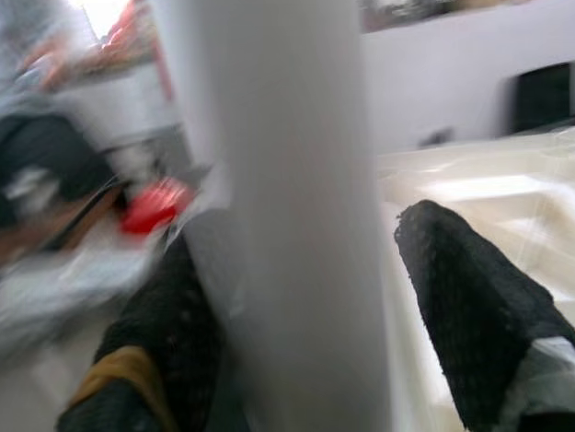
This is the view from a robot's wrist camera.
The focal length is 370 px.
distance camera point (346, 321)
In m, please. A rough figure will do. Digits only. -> 0.06
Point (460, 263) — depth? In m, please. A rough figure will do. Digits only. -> 0.07
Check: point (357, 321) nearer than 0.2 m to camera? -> yes
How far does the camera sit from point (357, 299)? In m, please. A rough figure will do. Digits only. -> 0.06
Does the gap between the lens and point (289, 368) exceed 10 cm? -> no
